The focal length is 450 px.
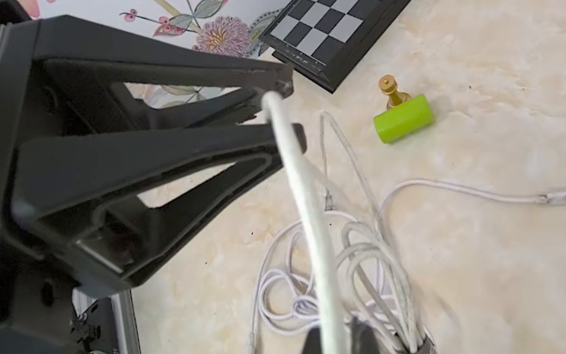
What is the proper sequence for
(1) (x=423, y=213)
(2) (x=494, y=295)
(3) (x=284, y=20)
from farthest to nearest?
(3) (x=284, y=20) → (1) (x=423, y=213) → (2) (x=494, y=295)

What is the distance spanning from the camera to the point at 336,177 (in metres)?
0.486

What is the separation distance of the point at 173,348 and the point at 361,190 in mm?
249

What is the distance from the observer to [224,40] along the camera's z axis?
0.717 m

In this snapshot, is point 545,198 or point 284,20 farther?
point 284,20

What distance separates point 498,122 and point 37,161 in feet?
1.276

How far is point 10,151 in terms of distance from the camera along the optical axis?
4.84 inches

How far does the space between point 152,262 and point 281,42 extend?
0.485 m

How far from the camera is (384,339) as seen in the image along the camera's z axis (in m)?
0.380

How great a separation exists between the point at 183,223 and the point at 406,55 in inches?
16.59

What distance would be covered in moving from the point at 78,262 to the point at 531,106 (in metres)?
0.391

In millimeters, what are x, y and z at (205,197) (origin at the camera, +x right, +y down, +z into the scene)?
(-26, 5, 161)

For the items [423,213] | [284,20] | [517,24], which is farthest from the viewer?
[284,20]

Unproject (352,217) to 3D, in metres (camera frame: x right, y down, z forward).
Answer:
(0.069, 0.033, 0.435)

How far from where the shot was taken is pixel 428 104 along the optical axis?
457 millimetres

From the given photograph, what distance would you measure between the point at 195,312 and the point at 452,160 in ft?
1.020

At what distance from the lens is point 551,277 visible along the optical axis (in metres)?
0.323

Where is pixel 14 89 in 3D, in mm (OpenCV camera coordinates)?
(-74, -24, 133)

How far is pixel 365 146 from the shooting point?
1.584ft

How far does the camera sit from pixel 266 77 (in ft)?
0.477

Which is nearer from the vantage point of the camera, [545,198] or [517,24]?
[545,198]

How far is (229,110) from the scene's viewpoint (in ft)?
0.542

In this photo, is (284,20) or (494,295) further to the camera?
(284,20)
